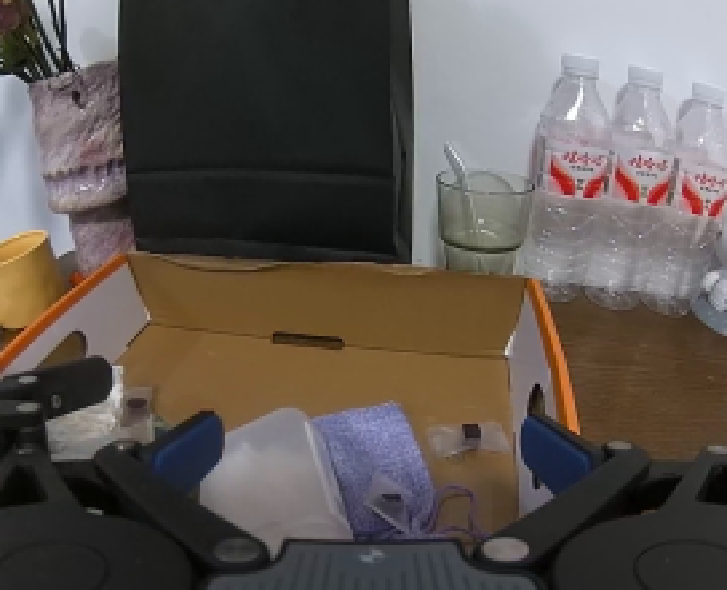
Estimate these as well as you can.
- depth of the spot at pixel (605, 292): 15.8 inches
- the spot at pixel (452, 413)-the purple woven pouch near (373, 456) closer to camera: the purple woven pouch near (373, 456)
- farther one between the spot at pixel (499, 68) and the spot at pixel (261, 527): the spot at pixel (499, 68)
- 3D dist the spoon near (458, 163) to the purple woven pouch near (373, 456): 11.3 inches
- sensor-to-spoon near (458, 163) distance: 16.4 inches
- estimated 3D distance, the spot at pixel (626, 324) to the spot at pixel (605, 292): 1.7 inches
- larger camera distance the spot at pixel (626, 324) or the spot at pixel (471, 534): the spot at pixel (626, 324)
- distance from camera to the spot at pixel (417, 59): 14.9 inches
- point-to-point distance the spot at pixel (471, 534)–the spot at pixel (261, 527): 4.3 inches
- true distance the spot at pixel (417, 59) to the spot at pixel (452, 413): 12.1 inches
